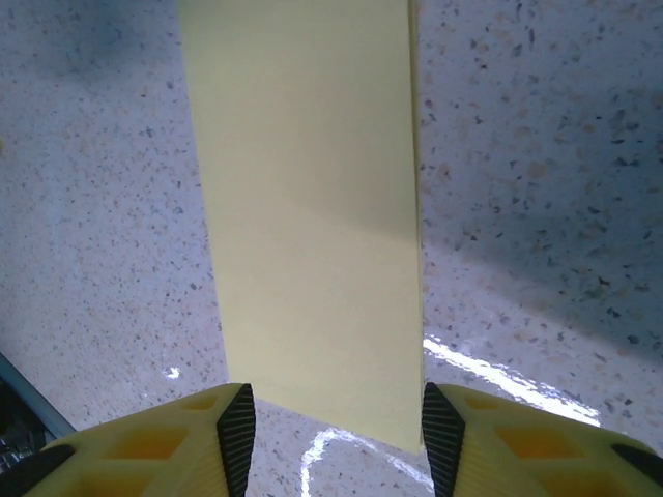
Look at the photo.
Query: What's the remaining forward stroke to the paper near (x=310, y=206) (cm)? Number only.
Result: 6.9
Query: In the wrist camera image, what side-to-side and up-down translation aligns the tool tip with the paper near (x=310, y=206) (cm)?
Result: left 1.0 and up 2.3
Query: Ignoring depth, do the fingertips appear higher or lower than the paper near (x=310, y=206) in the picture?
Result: lower
